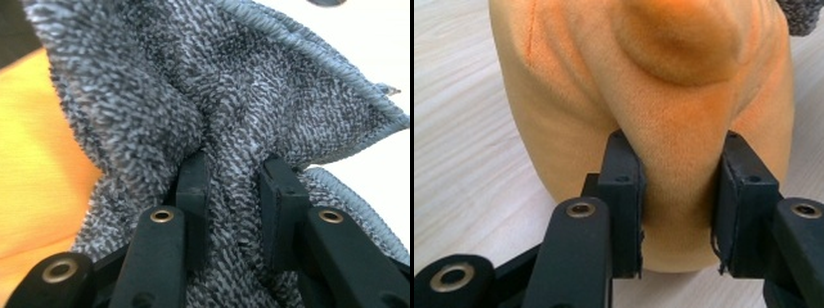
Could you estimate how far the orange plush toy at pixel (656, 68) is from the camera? approx. 80 millimeters
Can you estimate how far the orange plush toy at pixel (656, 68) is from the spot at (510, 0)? approx. 46 millimeters
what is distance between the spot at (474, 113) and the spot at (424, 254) approx. 93 millimeters
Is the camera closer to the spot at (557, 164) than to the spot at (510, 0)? no
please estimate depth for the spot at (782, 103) approx. 114 millimeters
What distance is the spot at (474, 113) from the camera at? approx. 227 millimeters
